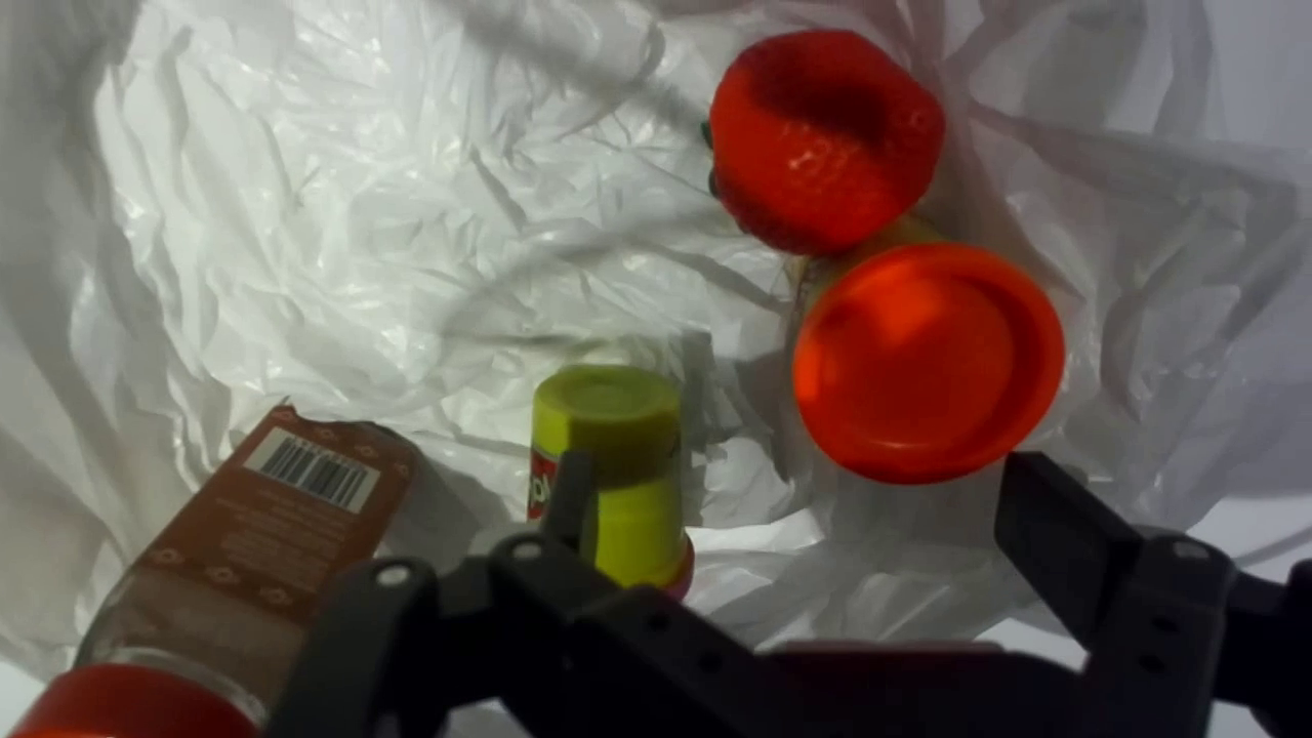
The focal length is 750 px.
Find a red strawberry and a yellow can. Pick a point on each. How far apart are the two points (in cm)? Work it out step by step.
Red strawberry: at (826, 121), depth ≈ 13.8 cm
Yellow can: at (603, 406), depth ≈ 18.2 cm
Difference across the image ≈ 7.0 cm
Depth difference = 18.2 - 13.8 = 4.4 cm
Straight-line distance = √(difference across the image² + depth difference²) = √(7.0² + 4.4²) = 8.3 cm
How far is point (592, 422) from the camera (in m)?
0.176
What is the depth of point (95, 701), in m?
0.137
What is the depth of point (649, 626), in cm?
9.1
